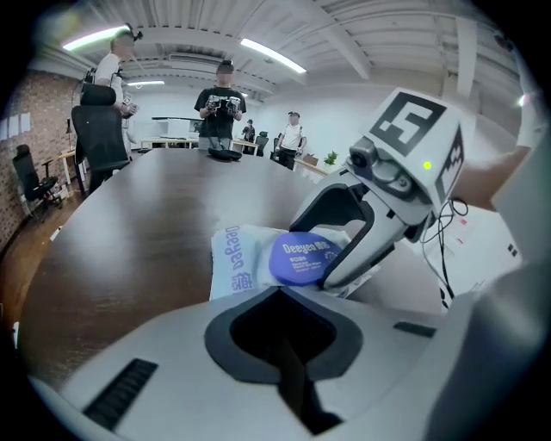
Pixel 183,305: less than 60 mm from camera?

no

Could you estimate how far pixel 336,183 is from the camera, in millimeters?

Depth: 142 mm.

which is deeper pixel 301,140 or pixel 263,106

That's pixel 263,106.

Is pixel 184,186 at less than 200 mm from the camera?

no

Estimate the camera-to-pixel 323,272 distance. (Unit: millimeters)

121 mm, roughly.

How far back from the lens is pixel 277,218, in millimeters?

The camera is 272 mm from pixel 277,218.

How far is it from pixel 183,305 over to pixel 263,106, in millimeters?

About 5804 mm.

